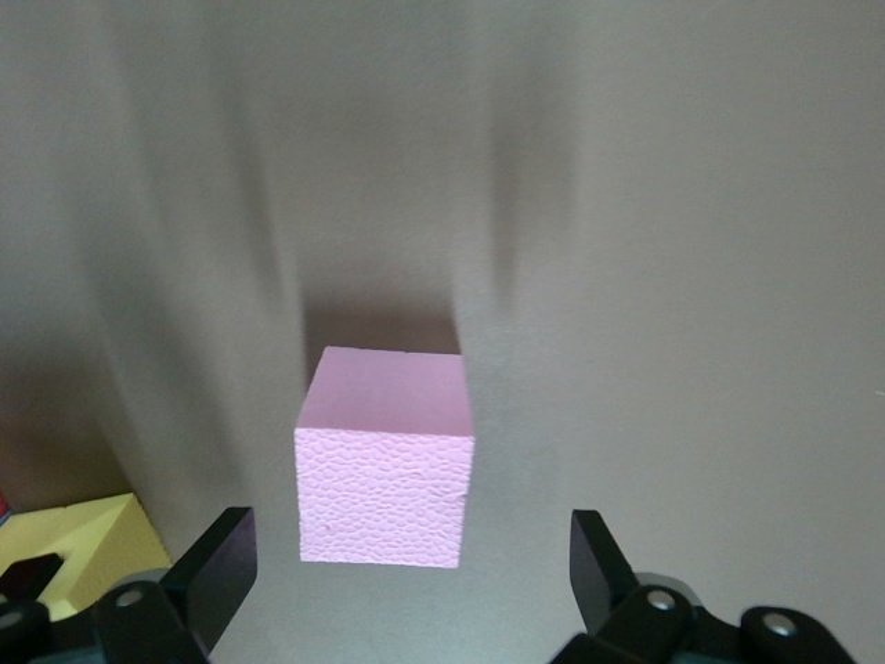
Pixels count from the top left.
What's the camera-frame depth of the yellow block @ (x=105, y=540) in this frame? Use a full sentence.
Looking through the camera, the yellow block @ (x=105, y=540) is about 23.6 cm away.

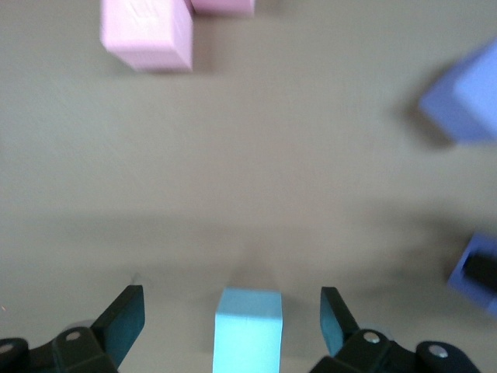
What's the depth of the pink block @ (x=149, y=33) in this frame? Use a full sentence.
Looking through the camera, the pink block @ (x=149, y=33) is about 24.3 cm away.

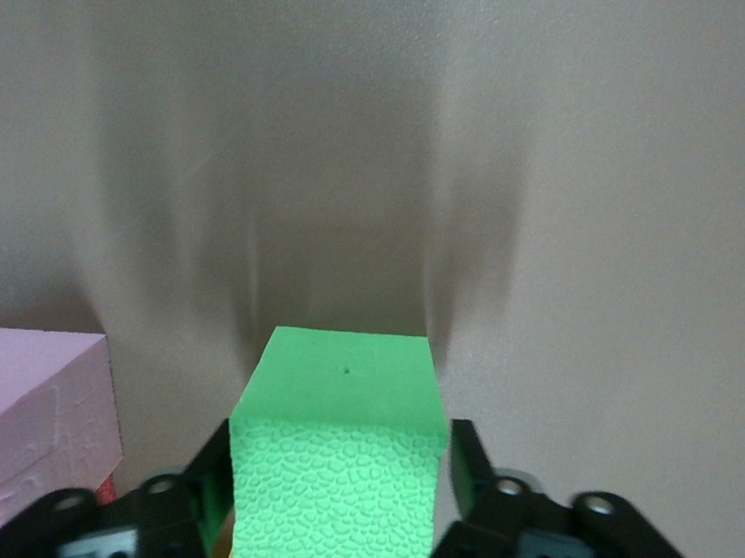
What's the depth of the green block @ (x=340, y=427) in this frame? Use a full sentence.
Looking through the camera, the green block @ (x=340, y=427) is about 12.7 cm away.

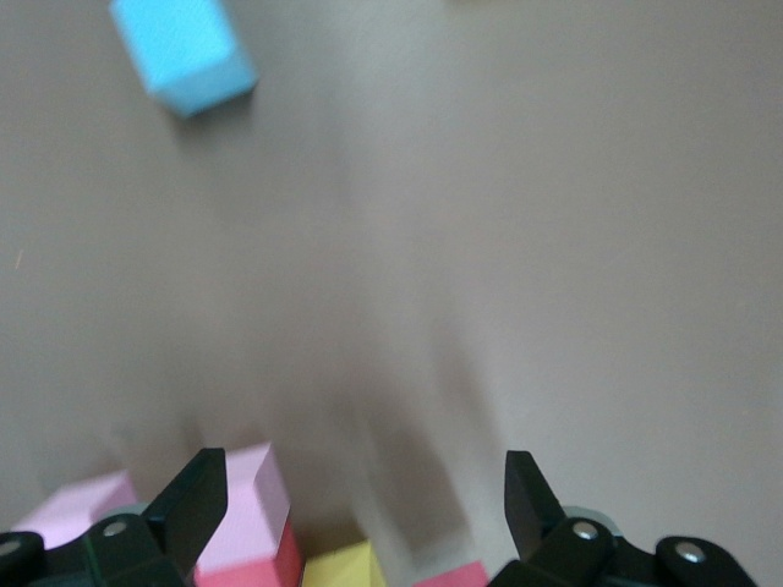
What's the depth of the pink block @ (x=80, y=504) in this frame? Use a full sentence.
Looking through the camera, the pink block @ (x=80, y=504) is about 37.2 cm away.

